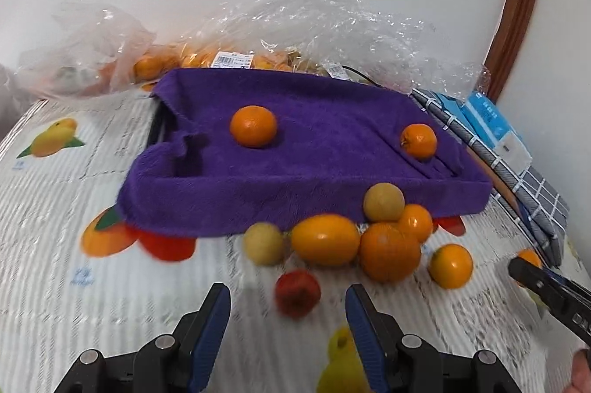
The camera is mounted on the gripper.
Query: If I poke the left side of the large orange near (451, 261), as seen in the image, does it move closer to the small round greenish-brown fruit near (264, 246)?
Result: no
Query: Taking min over x of the image's centre point and the large orange near (451, 261), which would be picked, the centre or the object?
Result: the centre
Query: If only the left half of the picture were blacked out, would the purple towel near (196, 184) be mostly blacked out too?
Result: yes
